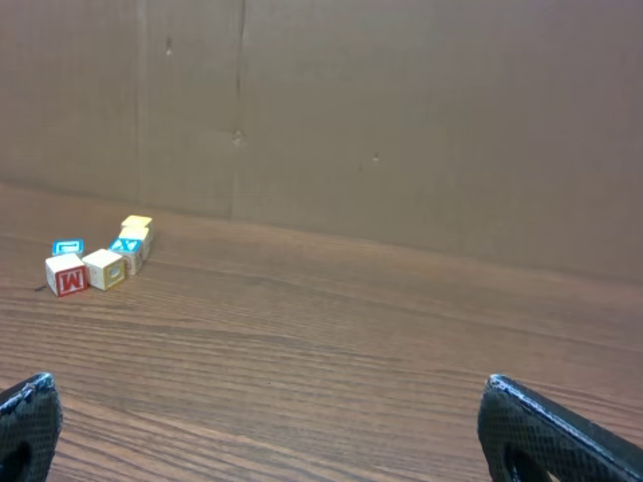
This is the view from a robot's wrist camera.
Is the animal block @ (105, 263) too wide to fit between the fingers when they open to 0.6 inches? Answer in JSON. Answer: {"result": true}
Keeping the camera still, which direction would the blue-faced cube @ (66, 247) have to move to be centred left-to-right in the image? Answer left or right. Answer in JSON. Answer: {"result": "right"}
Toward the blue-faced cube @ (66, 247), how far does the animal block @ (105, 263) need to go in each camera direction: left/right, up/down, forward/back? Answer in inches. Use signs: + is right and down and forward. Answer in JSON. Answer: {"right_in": -1.9, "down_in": -0.6, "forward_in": 0.7}
